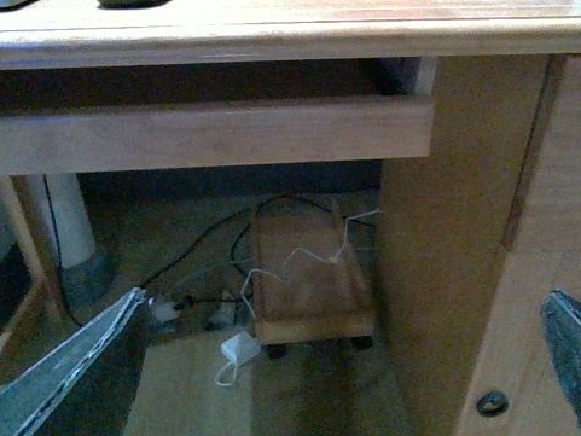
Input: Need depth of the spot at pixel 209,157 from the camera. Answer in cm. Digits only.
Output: 36.5
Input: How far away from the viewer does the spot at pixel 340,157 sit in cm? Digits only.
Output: 36.8
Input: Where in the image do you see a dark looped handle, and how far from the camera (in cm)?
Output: not found
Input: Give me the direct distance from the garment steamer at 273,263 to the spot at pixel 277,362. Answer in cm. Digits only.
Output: garment steamer not found
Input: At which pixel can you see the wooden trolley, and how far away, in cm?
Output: 308,279, 113.0 centimeters
